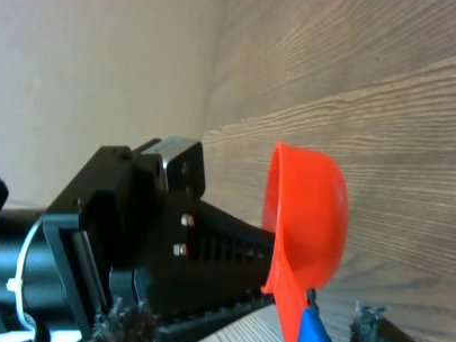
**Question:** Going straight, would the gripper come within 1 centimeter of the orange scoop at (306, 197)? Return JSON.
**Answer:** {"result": false}

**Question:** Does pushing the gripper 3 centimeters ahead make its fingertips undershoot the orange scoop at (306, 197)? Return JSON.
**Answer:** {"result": true}

